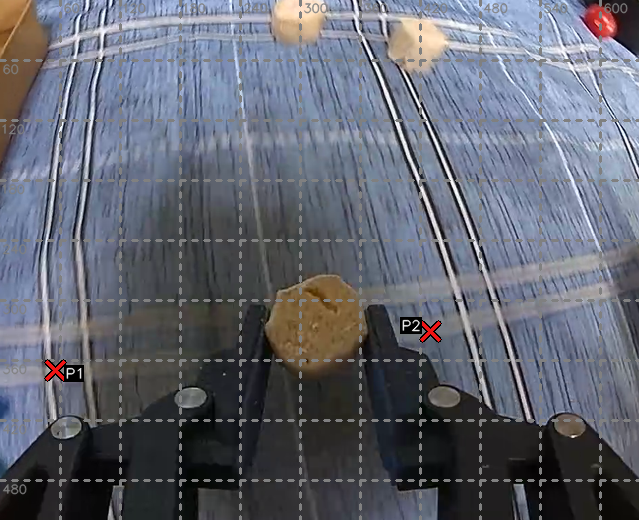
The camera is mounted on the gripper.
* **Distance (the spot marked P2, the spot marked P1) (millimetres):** 135
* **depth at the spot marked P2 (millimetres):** 148
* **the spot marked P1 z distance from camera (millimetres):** 121
